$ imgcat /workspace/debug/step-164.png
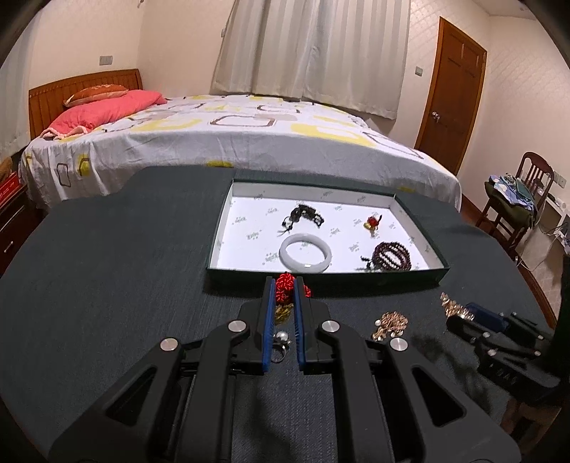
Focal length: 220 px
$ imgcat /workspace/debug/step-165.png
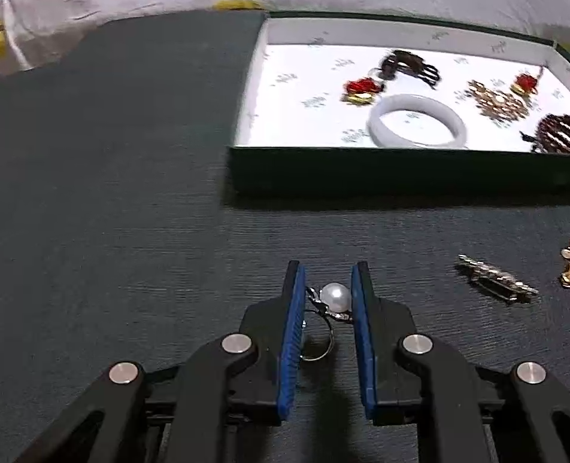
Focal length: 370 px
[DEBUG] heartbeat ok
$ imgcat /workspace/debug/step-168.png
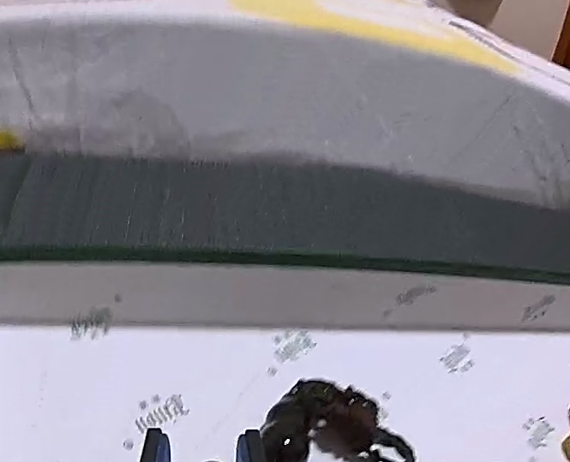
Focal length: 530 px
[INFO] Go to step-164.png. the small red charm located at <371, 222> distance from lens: 35.7 centimetres
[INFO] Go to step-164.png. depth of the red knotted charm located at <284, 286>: 13.0 centimetres
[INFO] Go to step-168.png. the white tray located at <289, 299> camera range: 19.9 centimetres
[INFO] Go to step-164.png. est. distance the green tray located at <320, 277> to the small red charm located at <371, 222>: 18.2 centimetres
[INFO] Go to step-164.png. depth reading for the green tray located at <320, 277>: 22.7 centimetres
